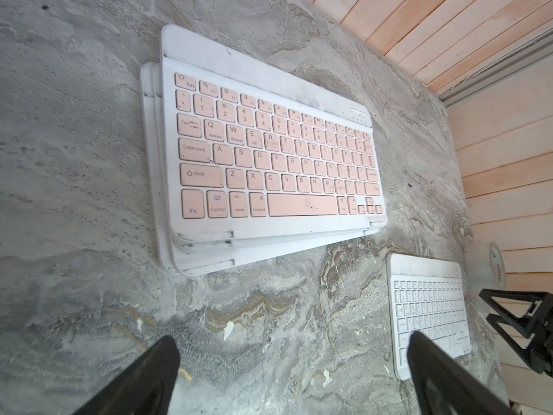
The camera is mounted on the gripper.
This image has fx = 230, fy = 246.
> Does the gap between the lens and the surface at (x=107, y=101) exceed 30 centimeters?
No
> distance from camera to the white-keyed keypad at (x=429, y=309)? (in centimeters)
33.9 centimeters
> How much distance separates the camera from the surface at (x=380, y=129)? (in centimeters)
37.0 centimeters
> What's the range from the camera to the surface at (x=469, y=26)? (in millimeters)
428 millimeters
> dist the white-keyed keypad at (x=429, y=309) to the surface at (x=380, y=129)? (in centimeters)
27.6 centimeters
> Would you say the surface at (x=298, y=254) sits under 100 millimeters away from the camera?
No
